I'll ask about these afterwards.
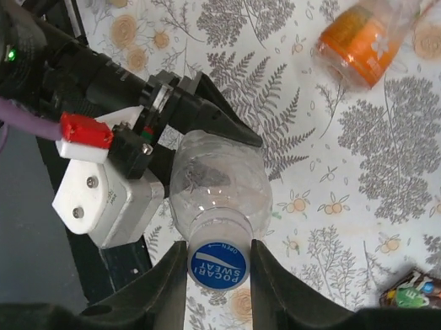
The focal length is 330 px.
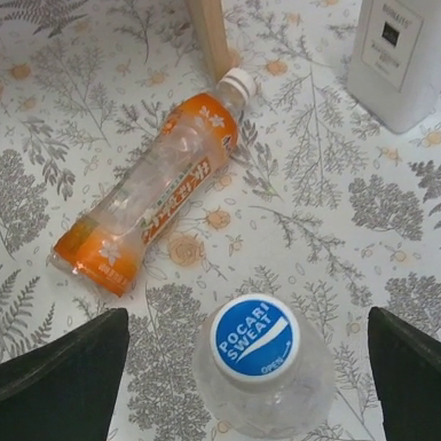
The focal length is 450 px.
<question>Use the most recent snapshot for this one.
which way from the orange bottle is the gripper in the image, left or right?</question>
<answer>Right</answer>
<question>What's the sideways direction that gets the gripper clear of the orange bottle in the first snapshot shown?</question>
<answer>Left</answer>
